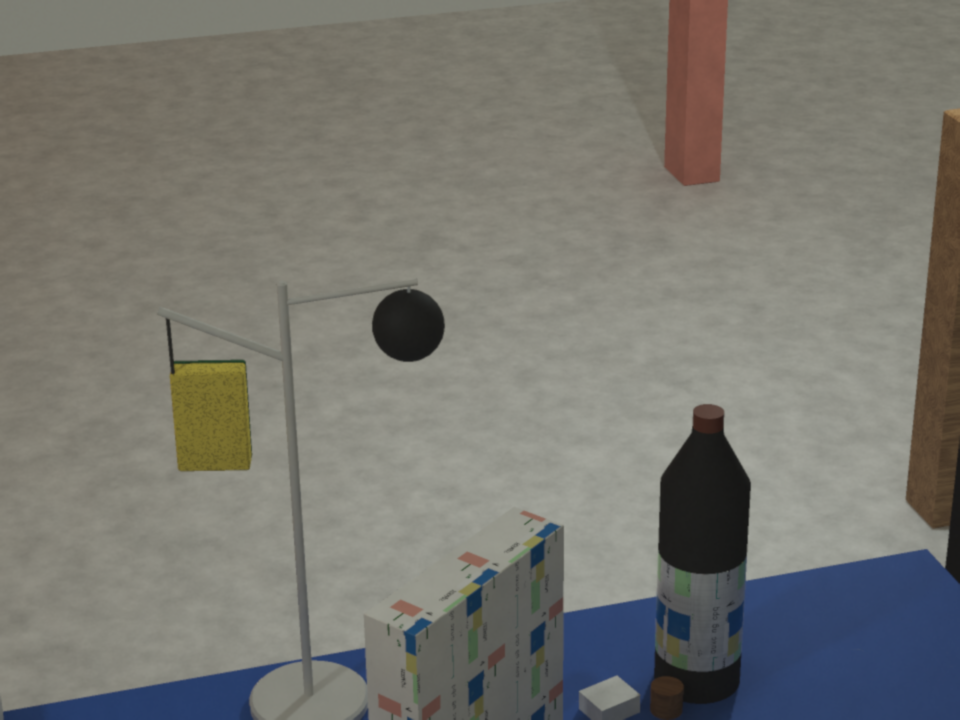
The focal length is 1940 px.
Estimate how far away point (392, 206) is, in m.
4.758
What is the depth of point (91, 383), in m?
3.938
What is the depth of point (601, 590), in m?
3.240
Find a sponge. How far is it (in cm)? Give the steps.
Pixel: (211, 415)
Edges: (207, 360), (214, 470)
Size in pixels = √((214 − 207)² + (470 − 360)²) = 110 px
True size ≈ 10.8 cm
Depth = focal length × true size / size in pixels = 1940 × 10.8 / 110 = 190.5 cm
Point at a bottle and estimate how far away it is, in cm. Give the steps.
Pixel: (702, 563)
Edges: (658, 552), (746, 555)
Size in pixels = √((746 − 658)² + (555 − 552)²) = 88 px
True size ≈ 8.5 cm
Depth = focal length × true size / size in pixels = 1940 × 8.5 / 88 = 187.4 cm
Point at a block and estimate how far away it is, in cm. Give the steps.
Pixel: (609, 700)
Edges: (579, 698), (639, 698)
Size in pixels = 639 − 579 = 60 px
True size ≈ 6.0 cm
Depth = focal length × true size / size in pixels = 1940 × 6.0 / 60 = 194.0 cm
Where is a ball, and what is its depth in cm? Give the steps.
Pixel: (408, 325)
Edges: (372, 325), (444, 325)
Size in pixels = 444 − 372 = 72 px
True size ≈ 6.5 cm
Depth = focal length × true size / size in pixels = 1940 × 6.5 / 72 = 175.1 cm
